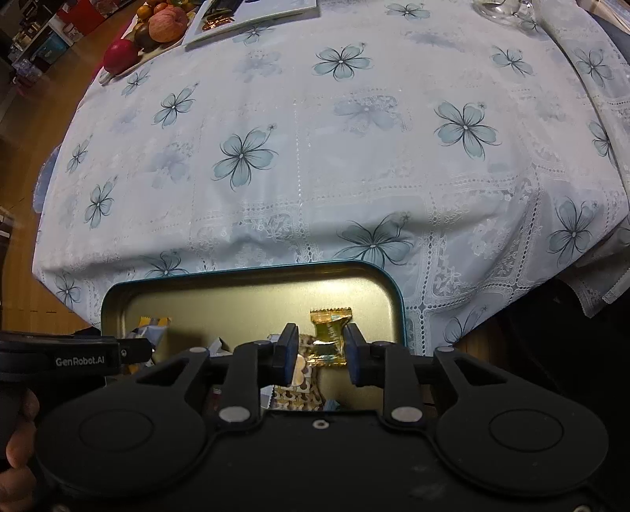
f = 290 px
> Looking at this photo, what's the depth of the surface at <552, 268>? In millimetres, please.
256 millimetres or so.
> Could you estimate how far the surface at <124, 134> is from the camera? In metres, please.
The depth is 0.372 metres.
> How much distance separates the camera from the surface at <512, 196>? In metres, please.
Somewhere near 0.249 metres.
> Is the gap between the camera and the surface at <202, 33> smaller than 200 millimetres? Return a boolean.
false
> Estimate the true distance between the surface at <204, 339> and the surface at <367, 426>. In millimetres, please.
Roughly 249 millimetres.
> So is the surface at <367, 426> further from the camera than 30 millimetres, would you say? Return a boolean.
true
